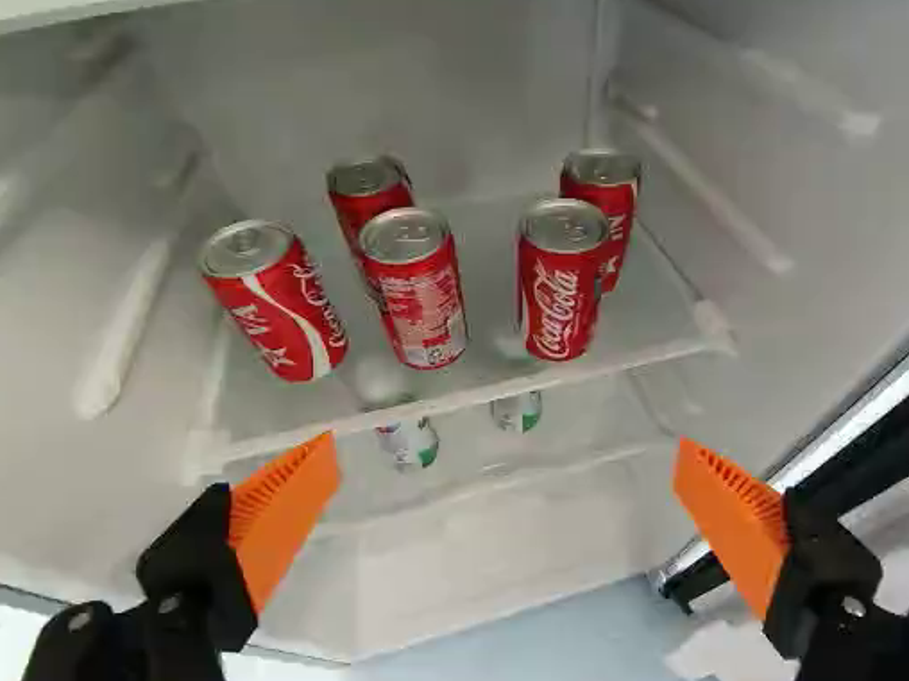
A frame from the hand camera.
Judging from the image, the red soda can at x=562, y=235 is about 11.0 cm long.
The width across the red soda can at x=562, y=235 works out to 5.0 cm.
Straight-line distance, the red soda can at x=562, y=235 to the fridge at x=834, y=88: 15.1 cm.
